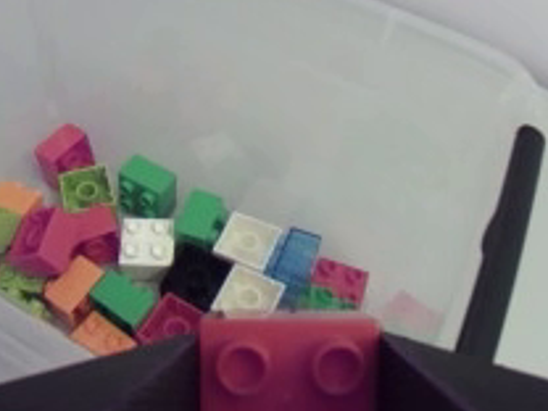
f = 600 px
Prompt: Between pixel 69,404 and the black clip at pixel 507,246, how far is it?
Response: 14.7 centimeters or so.

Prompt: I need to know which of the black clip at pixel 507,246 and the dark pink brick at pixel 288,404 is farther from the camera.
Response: I think the black clip.

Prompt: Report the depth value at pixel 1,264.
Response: Looks like 31.7 centimeters.

